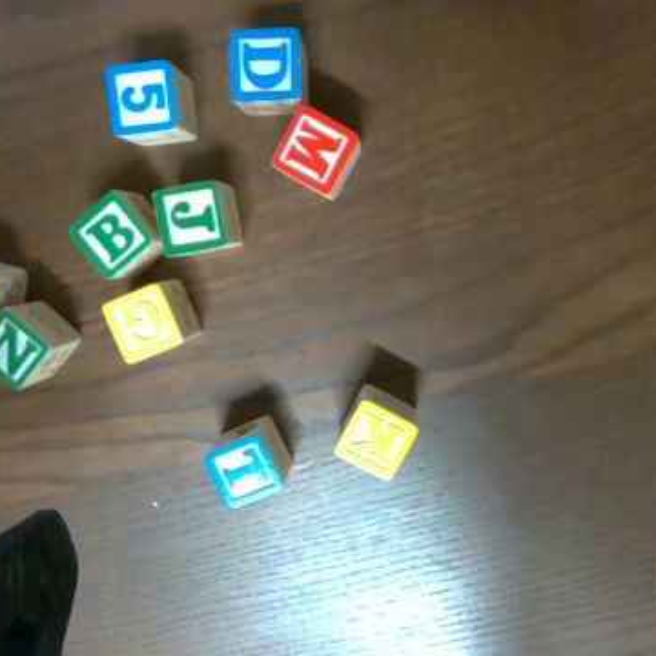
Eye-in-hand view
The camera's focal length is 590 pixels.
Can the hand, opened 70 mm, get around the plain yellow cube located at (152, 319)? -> yes
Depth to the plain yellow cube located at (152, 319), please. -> 27.3 cm
